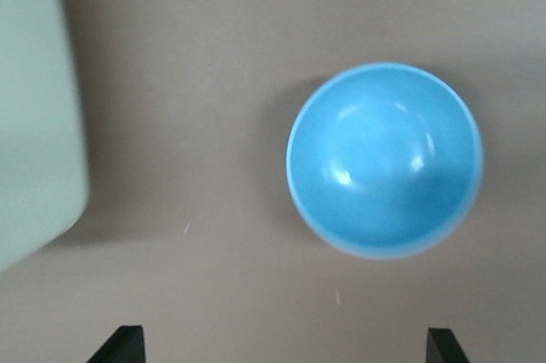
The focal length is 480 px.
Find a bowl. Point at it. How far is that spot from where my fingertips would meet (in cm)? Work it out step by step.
Where the fingertips would meet: at (285, 356), depth ≈ 16.4 cm
Bowl: at (387, 158), depth ≈ 36.9 cm
Forward = object depth − fingertip depth = 36.9 − 16.4 = 20.5 cm
Right of the fingertips ≈ 6.6 cm
Down from the fingertips ≈ -7.5 cm
Total distance = √(forward² + right² + down²) = √(20.5² + 6.6² + (-7.5)²) = 22.8 cm
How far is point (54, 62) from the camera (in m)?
0.325
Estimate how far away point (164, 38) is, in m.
0.365
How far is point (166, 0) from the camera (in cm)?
35.9
